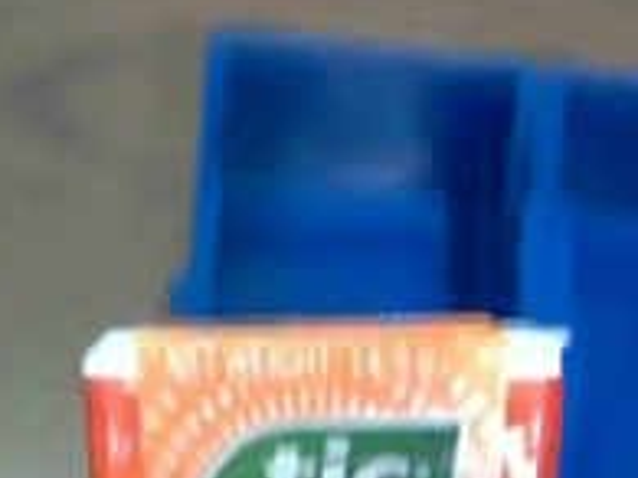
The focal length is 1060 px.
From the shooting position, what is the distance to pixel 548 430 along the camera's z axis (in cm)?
7.8

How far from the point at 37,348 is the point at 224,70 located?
116mm

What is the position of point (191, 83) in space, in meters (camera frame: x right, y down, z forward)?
(-0.047, -0.057, 0.399)

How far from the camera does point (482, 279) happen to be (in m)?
0.34

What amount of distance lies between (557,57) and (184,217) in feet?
0.53

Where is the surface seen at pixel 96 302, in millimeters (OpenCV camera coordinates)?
(-76, 22, 363)

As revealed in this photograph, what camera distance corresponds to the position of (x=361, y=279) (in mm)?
375

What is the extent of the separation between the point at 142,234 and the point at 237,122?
57 mm

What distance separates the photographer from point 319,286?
1.218 ft

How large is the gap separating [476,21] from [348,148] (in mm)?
97

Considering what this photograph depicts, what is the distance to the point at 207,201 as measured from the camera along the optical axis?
292mm

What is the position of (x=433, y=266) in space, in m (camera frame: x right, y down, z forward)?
(0.041, 0.010, 0.380)

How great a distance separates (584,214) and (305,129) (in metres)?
0.11

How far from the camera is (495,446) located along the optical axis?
0.08 m

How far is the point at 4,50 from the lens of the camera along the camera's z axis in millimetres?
395

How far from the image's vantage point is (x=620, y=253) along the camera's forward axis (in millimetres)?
390

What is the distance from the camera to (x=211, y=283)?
0.29m
